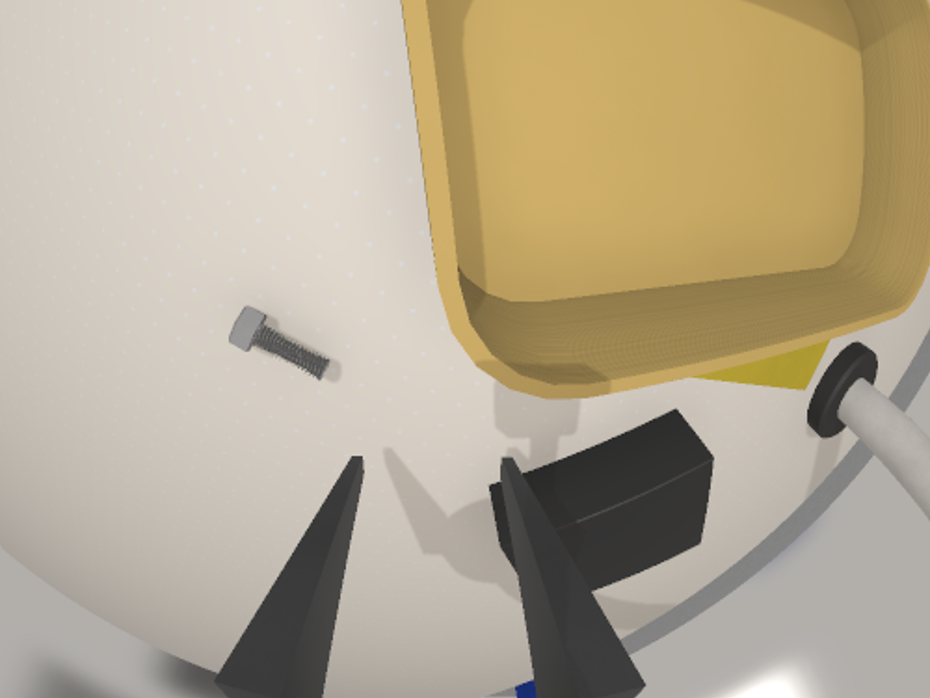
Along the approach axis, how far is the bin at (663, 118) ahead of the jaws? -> 9 millimeters.
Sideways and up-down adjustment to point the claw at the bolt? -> Left by 74 millimeters, then up by 56 millimeters.
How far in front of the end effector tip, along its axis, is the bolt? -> 10 millimeters.
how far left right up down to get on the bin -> Right by 102 millimeters, then up by 159 millimeters.
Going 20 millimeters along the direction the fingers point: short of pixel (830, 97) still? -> No.
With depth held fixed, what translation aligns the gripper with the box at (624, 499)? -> Right by 101 millimeters, then down by 28 millimeters.
